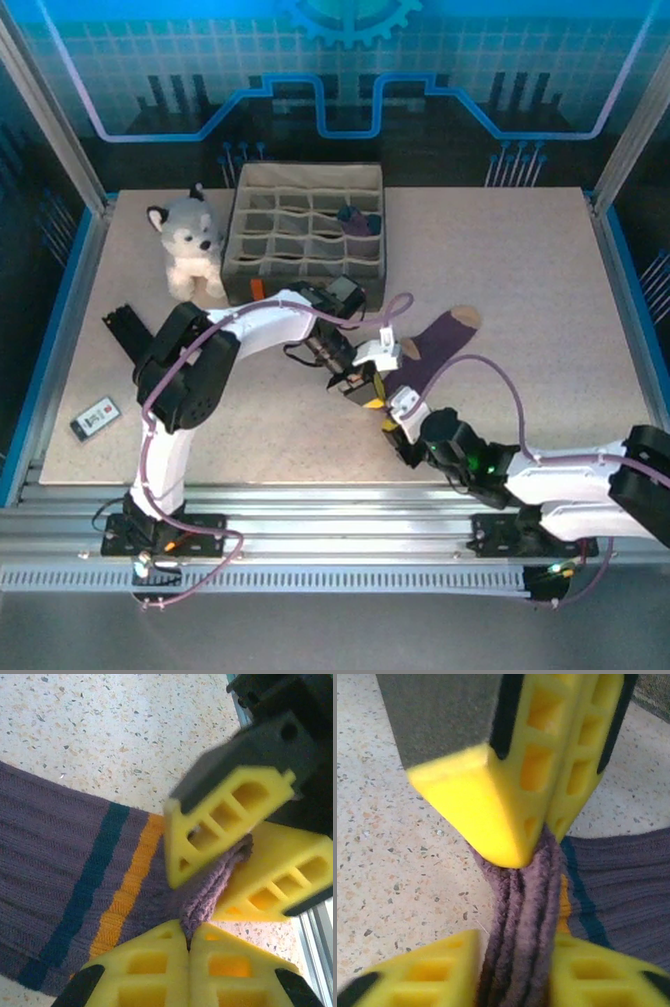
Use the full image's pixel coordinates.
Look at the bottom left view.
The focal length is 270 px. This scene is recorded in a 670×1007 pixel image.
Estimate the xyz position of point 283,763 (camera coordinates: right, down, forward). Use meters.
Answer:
(0.039, -0.026, 0.087)

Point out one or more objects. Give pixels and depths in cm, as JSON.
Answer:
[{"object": "ridge", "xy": [207, 889], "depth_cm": 9.8}]

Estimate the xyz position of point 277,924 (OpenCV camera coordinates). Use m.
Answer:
(0.079, 0.060, 0.187)

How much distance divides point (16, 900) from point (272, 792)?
12.1 centimetres

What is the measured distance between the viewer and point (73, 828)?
0.149 metres

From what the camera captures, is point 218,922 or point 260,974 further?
point 218,922

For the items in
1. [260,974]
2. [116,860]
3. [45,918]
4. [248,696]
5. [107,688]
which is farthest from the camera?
[107,688]

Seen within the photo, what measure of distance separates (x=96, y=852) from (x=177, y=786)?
0.203 feet

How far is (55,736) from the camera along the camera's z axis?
0.161m

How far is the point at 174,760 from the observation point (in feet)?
0.628

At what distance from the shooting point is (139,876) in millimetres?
153

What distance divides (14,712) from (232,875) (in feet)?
0.485

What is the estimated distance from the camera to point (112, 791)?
0.165 m

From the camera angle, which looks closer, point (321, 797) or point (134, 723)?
point (321, 797)

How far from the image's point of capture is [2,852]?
0.132 meters

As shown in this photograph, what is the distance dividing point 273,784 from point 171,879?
5.4 cm

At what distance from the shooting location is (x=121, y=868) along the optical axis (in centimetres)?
15.2

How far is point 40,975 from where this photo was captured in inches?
4.85
